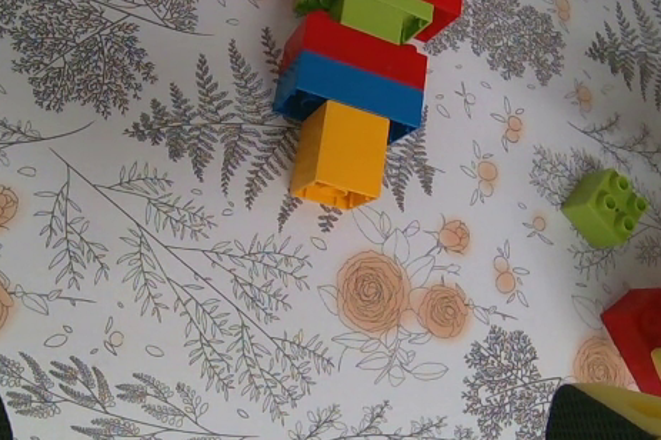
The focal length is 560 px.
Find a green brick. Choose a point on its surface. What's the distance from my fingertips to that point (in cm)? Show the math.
Where the fingertips would meet: pixel (276, 413), depth: about 9.4 cm
Green brick: pixel (601, 207), depth: about 29.9 cm
Ahead = object depth - fingertip depth = 29.9 - 9.4 = 20.5 cm
Right of the fingertips: about 18.0 cm
Down from the fingertips: about -3.5 cm
Straight-line distance = sqrt(ahead^2 + right^2 + down^2) = sqrt(20.5^2 + 18.0^2 + (-3.5)^2) = 27.5 cm
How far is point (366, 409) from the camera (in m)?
0.259
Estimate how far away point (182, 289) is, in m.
0.243
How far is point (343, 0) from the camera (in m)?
0.259
